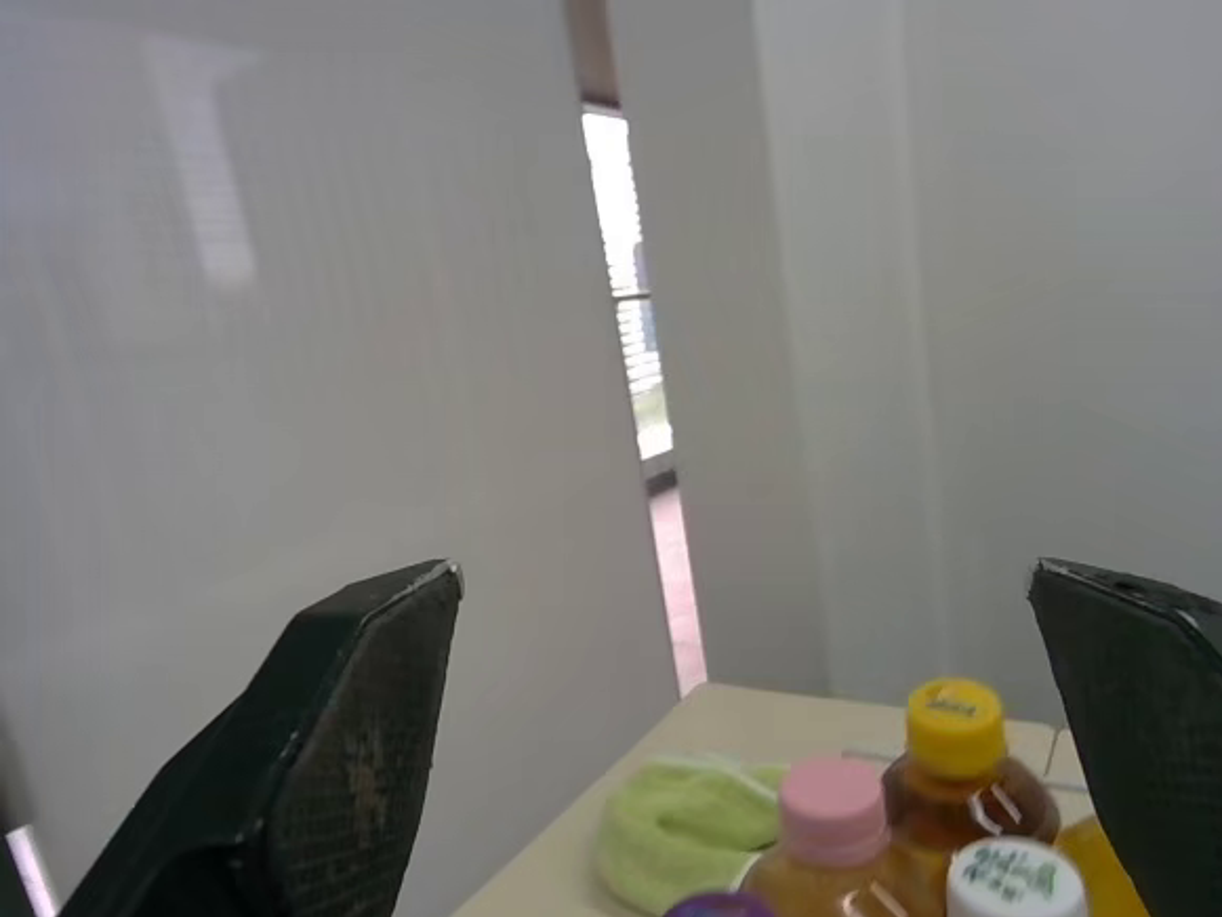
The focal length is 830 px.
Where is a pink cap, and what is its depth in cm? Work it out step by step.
Pixel: (833, 825)
Edge pixels: (834, 758), (834, 865)
Size in the image = 865 - 758 = 107 px
Physical size: about 3.0 cm
Depth = focal length * physical size / size in the image = 830 * 3.0 / 107 = 23.3 cm
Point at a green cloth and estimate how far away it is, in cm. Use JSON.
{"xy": [688, 821], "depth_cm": 57.6}
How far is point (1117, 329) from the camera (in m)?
0.849
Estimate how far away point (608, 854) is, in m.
0.587
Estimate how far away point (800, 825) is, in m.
0.228
